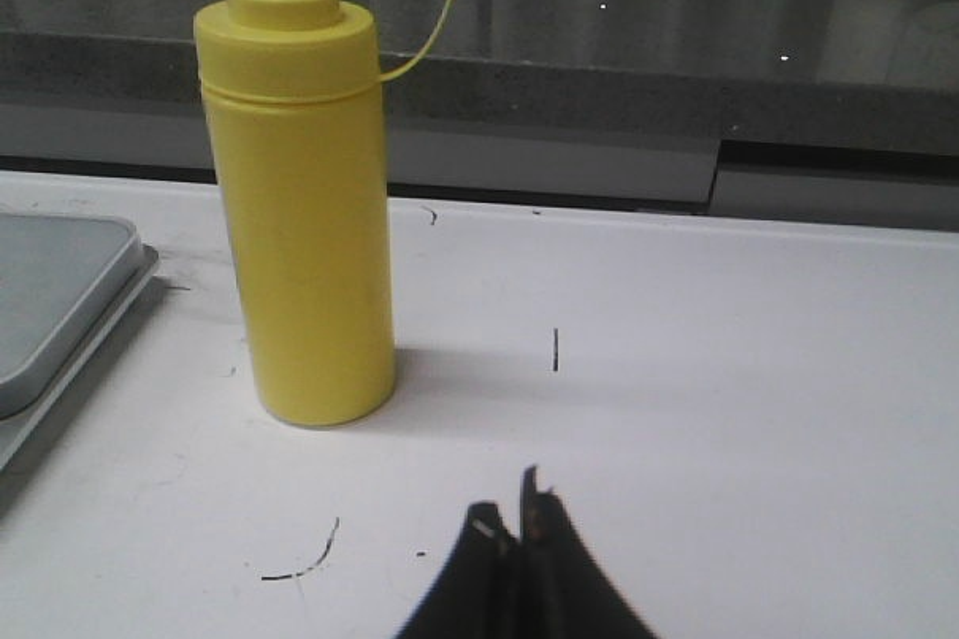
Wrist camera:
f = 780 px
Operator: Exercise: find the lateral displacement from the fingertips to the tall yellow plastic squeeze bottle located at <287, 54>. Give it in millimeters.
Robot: left by 72
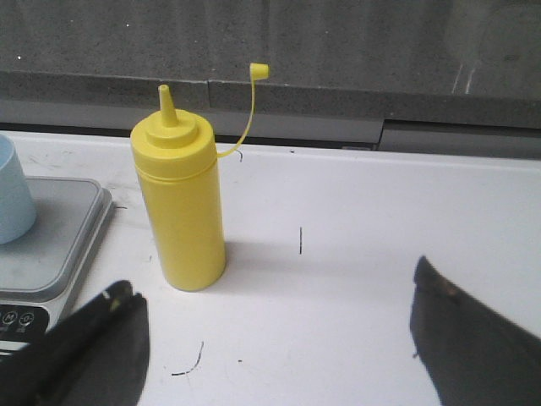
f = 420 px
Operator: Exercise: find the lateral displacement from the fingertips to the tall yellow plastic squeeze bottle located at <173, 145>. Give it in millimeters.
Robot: left by 70
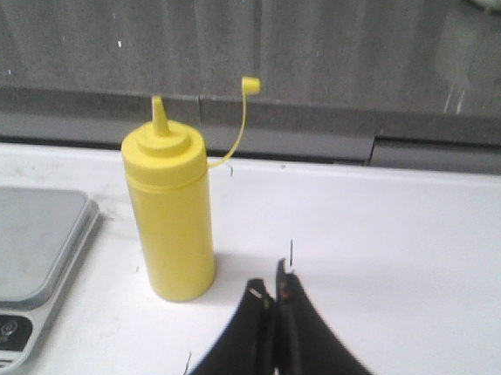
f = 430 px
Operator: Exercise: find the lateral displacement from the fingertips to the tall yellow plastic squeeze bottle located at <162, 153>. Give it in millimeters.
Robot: left by 77
